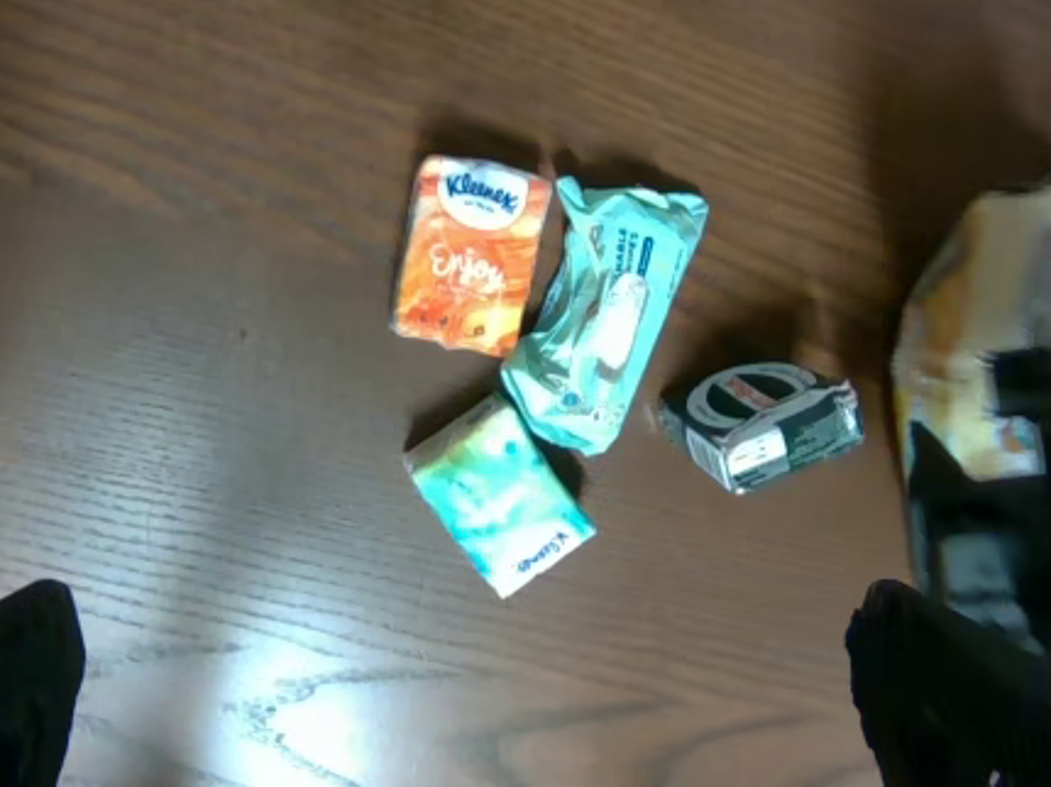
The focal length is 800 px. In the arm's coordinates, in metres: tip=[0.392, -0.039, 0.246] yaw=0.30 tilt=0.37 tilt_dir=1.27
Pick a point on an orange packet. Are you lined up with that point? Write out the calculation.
Orange packet: at (482, 201)
Going straight down, the gripper lands at: (329, 337)
Offset right in the image ≈ 0.059 m
Offset up in the image ≈ 0.057 m
Image right, in the arm's axes = (cos(yaw), sin(yaw)) = (cos(0.30), sin(0.30)) = (0.955, 0.296)
Image up, in the arm's axes = (-sin(yaw), cos(yaw)) = (-0.296, 0.955)
Move = offset right × image right + offset up × image up = 0.059 × (0.955, 0.296) + 0.057 × (-0.296, 0.955) = (0.039, 0.072) m
Goal = tip + move = (0.392, -0.039) + (0.039, 0.072) = (0.431, 0.033) m
Distance to move = √(0.039² + 0.072²) = 0.082 m
Lined up (within 0.02 m)? 0.082 ≥ 0.02, so no
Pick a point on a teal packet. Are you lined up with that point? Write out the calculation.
Teal packet: at (575, 367)
Going straight down, the gripper lands at: (329, 337)
Offset right in the image ≈ 0.099 m
Offset up in the image ≈ -0.010 m
Image right, in the arm's axes = (cos(yaw), sin(yaw)) = (cos(0.30), sin(0.30)) = (0.955, 0.296)
Image up, in the arm's axes = (-sin(yaw), cos(yaw)) = (-0.296, 0.955)
Move = offset right × image right + offset up × image up = 0.099 × (0.955, 0.296) + (-0.010) × (-0.296, 0.955) = (0.098, 0.020) m
Goal = tip + move = (0.392, -0.039) + (0.098, 0.020) = (0.490, -0.019) m
Distance to move = √(0.098² + 0.020²) = 0.100 m
Lined up (within 0.02 m)? 0.100 ≥ 0.02, so no
